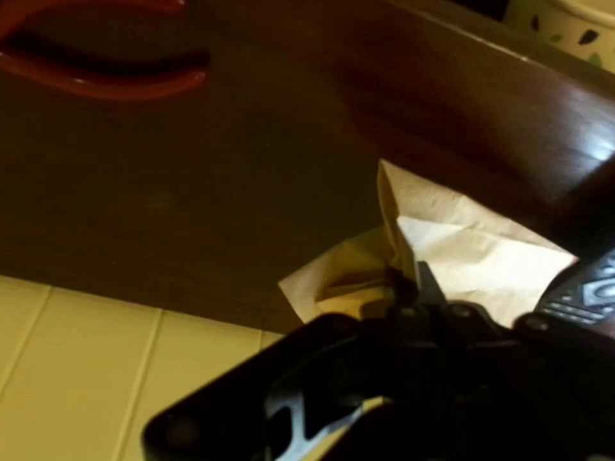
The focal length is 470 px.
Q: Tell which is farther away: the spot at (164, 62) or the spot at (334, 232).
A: the spot at (334, 232)
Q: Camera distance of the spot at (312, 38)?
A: 18.5 cm
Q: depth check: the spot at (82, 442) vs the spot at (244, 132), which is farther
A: the spot at (82, 442)
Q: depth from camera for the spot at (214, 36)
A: 18.8 cm
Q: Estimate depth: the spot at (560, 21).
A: 22.0 cm
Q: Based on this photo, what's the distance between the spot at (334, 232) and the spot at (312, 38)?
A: 11.9 cm
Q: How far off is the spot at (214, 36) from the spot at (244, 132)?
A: 4.7 cm
